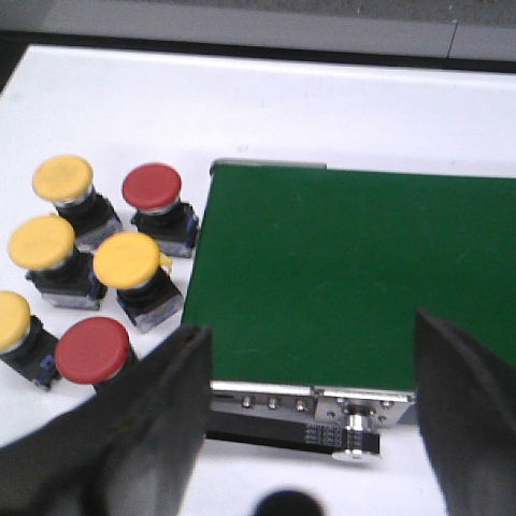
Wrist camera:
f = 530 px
is a 8.9 cm opening between the fingers too small for the red button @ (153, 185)? -> nope
Horizontal centring check: should the red button move left or right, with the camera held still? -> right
